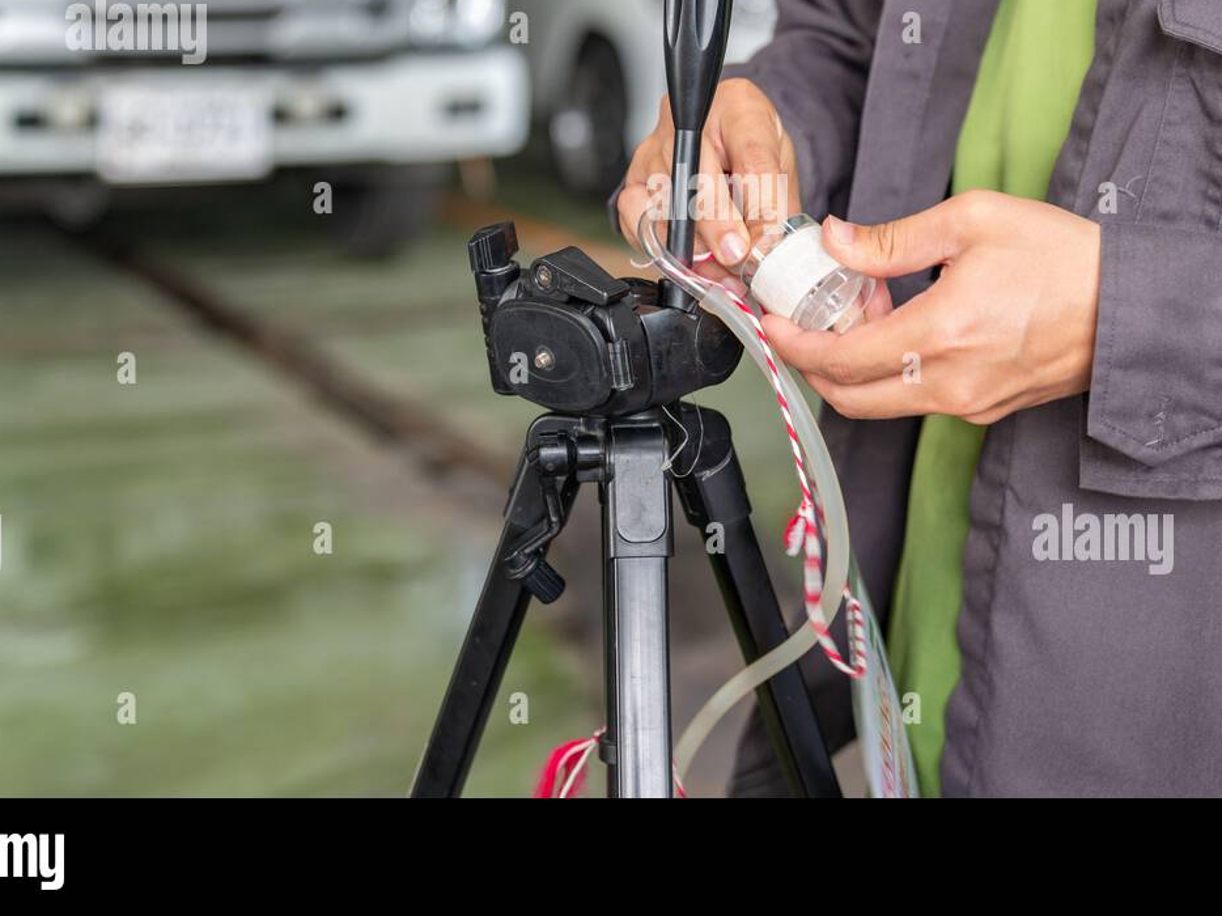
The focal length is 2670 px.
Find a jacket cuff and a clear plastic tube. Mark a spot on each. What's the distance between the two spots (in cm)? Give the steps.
Jacket cuff: at (1170, 339), depth ≈ 116.0 cm
Clear plastic tube: at (819, 490), depth ≈ 124.4 cm
Offset in the image plane ≈ 16.5 cm
Depth offset = 124.4 - 116.0 = 8.4 cm
Total distance = √(offset in the image plane² + depth offset²) = √(16.5² + 8.4²) = 18.5 cm
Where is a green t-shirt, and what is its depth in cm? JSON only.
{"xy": [1025, 132], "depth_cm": 135.9}
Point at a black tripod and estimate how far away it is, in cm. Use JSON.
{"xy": [629, 440], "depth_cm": 118.1}
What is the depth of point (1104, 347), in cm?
116.6
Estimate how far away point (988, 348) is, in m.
1.16
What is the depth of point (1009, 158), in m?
1.37
